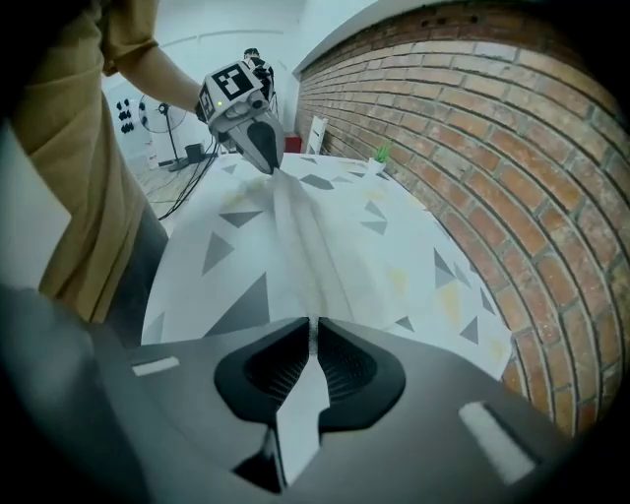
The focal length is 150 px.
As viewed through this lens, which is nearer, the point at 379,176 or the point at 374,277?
the point at 374,277

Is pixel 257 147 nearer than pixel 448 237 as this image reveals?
Yes

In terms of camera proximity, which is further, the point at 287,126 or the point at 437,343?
the point at 287,126

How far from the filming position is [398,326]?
161mm

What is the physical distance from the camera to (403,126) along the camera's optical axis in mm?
383

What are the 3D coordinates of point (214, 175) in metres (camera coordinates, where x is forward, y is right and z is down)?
(0.323, -0.271, -0.188)

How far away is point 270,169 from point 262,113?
0.11m

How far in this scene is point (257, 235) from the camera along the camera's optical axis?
21.8 centimetres

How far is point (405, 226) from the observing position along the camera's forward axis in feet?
1.00

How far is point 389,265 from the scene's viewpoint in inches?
8.82

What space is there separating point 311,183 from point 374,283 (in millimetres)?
281

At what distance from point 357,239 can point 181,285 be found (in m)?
0.27

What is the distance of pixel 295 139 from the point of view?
5.220 ft

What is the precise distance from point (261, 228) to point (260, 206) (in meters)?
0.06

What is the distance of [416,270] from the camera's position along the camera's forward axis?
22.8 centimetres

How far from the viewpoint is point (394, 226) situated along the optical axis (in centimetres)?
29.7

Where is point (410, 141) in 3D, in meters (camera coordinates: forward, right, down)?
(0.374, 0.307, -0.345)
